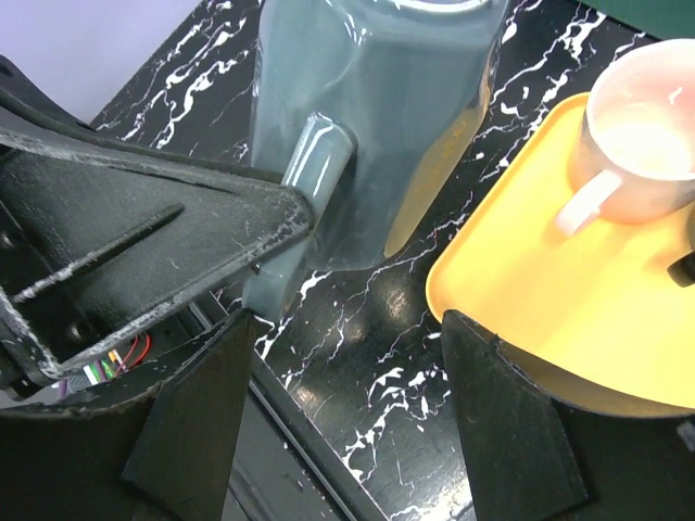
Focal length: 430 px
- If I flick the handle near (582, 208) sideways toward whichever left-or-right border of the image is farthest, does it go right or left?
= left
- Going to the grey-blue mug after the handle, would the gripper head right or left?
= left
- If a ripple spread out evenly in all directions from the camera, which object would it pass second, the handle or the grey-blue mug?
= the handle
